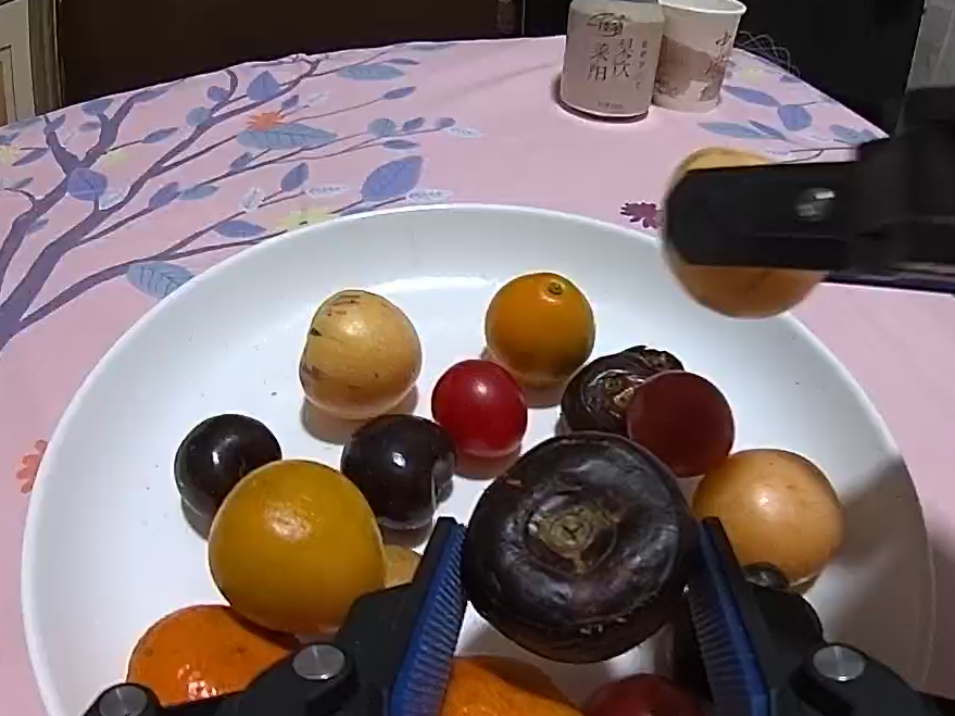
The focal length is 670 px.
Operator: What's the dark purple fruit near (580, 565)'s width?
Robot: 3.8 centimeters
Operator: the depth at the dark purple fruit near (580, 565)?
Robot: 10.9 centimeters
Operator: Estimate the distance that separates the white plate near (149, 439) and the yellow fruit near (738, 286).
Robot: 17.8 centimeters
